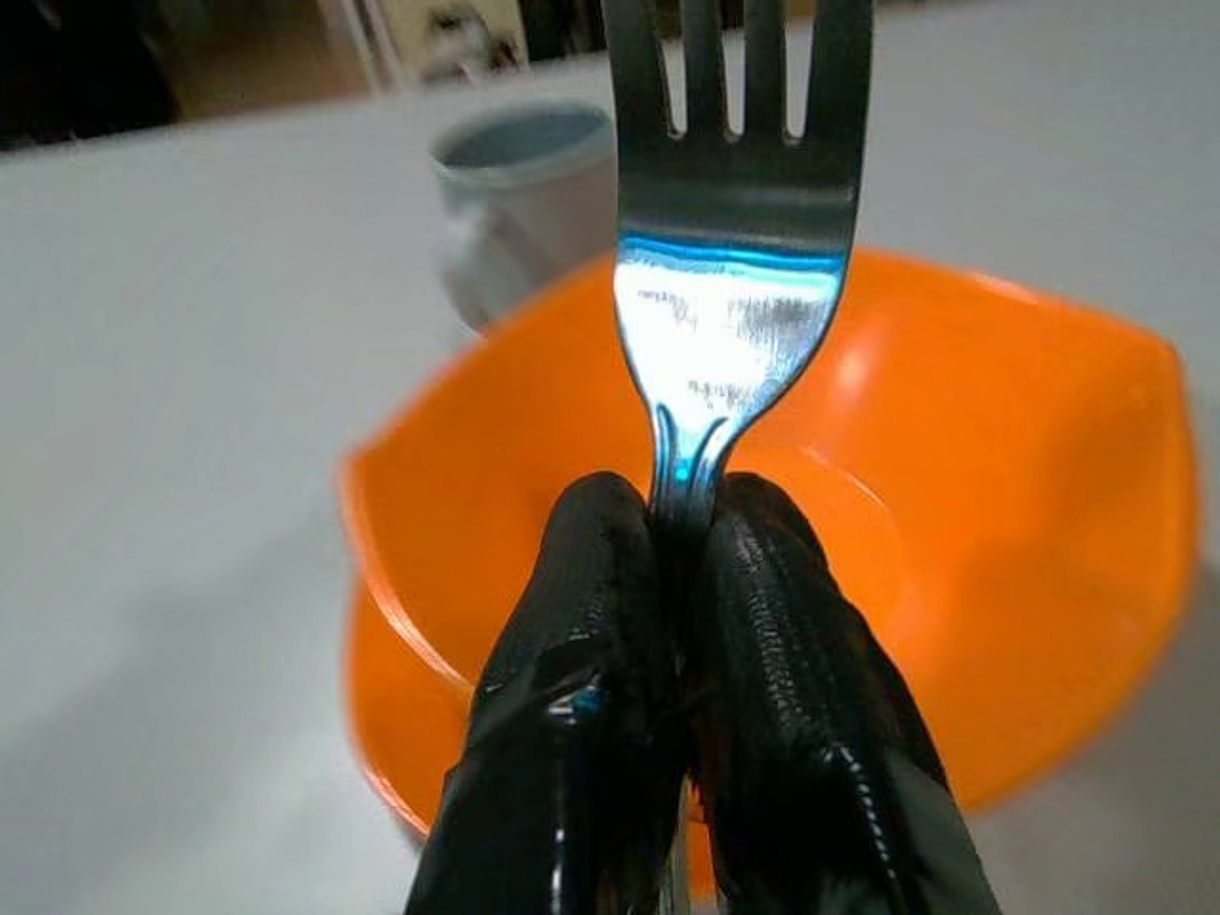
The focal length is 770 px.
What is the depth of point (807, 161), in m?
0.10
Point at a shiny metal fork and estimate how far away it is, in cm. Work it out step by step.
Location: (734, 223)
Opposite edges: (616, 269), (845, 269)
Size in the image = 845 - 616 = 229 px
Physical size ≈ 3.1 cm
Depth = focal length × physical size / size in the image = 770 × 3.1 / 229 = 10.4 cm
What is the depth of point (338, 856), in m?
0.19
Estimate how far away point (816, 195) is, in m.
0.10
